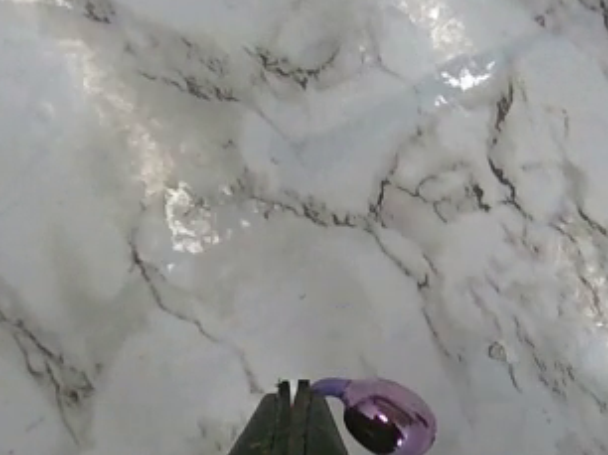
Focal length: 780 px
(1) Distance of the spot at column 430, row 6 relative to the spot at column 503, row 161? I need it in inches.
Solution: 1.5 inches
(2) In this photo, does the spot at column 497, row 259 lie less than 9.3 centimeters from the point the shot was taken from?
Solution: no
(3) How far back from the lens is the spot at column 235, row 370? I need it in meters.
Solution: 0.195 meters
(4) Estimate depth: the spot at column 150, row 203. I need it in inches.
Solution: 7.7 inches
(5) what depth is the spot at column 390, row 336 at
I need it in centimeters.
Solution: 18.8 centimeters
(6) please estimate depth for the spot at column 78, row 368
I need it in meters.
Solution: 0.202 meters
